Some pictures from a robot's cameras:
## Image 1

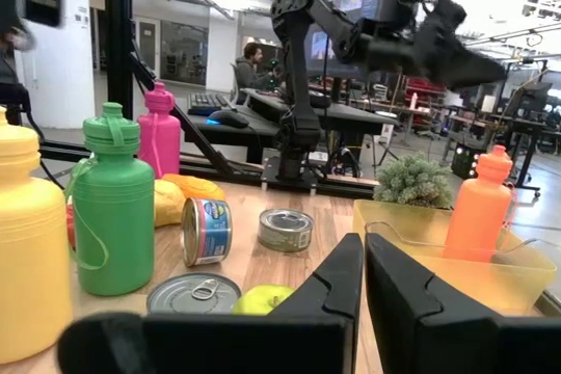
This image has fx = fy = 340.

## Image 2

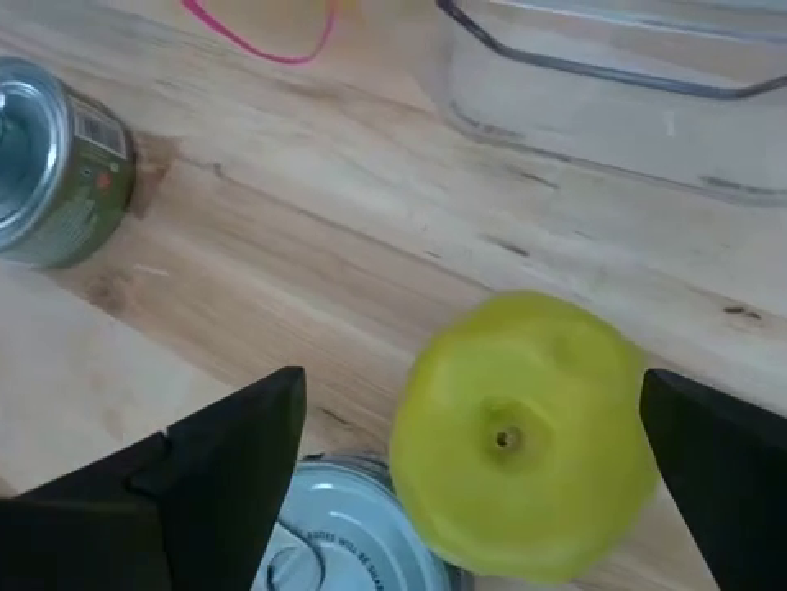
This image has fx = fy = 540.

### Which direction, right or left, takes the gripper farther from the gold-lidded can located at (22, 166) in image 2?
right

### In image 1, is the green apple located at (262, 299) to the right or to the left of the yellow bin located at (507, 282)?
left

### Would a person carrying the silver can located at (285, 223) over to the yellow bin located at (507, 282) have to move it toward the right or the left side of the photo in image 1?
right

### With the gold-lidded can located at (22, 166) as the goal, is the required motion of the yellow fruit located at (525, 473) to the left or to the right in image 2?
left

